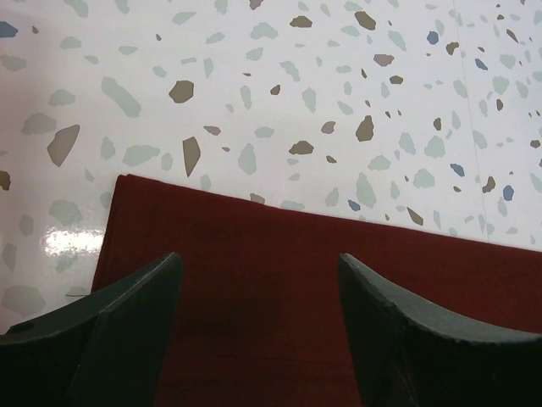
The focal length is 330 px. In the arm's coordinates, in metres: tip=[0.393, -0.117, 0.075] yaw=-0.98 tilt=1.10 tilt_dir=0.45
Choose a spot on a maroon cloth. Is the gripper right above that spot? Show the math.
Maroon cloth: at (258, 339)
Where the gripper would land: (236, 267)
Gap right in the image ~ 0.016 m
Gap up in the image ~ -0.043 m
Image right, in the arm's axes = (cos(yaw), sin(yaw)) = (cos(-0.98), sin(-0.98)) = (0.557, -0.830)
Image up, in the arm's axes = (-sin(yaw), cos(yaw)) = (0.830, 0.557)
Move = gap right * image right + gap up * image up = 0.016 * (0.557, -0.830) + (-0.043) * (0.830, 0.557) = (-0.027, -0.037) m
Target = tip + move = (0.393, -0.117) + (-0.027, -0.037) = (0.366, -0.154) m
Length of the move = sqrt((-0.027)**2 + (-0.037)**2) = 0.046 m
Lined up (within 0.02 m)? 0.046 >= 0.02, so no
